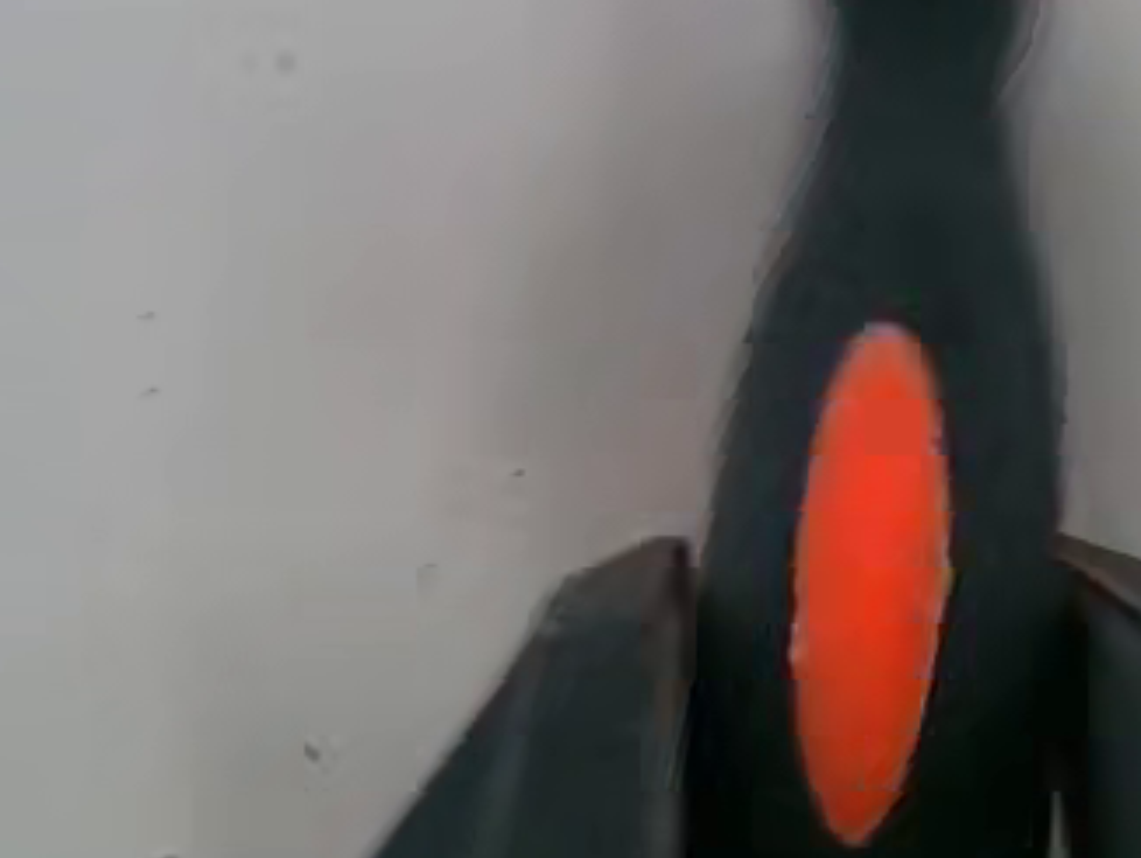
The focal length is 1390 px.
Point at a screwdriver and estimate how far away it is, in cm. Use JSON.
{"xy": [880, 590], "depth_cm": 8.2}
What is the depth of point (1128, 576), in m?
0.086
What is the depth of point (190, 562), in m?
0.112
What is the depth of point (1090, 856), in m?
0.082
